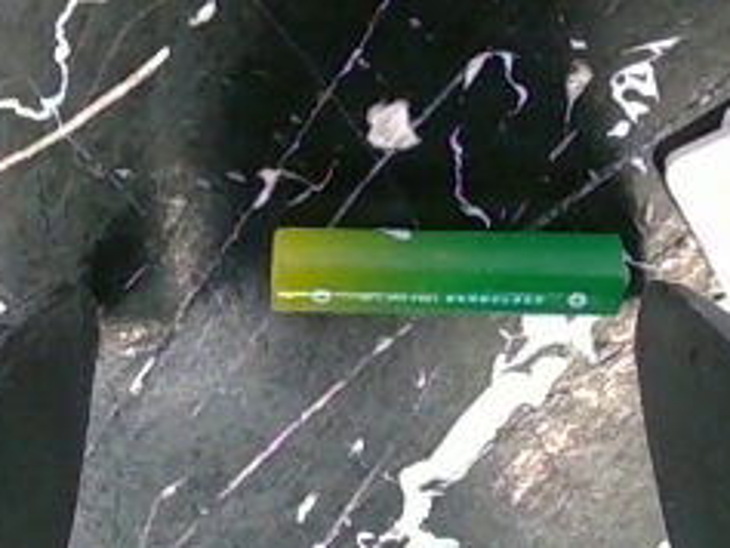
Based on the photo, the length of the green battery is estimated at 0.045 m.
The green battery appears at a camera distance of 0.147 m.
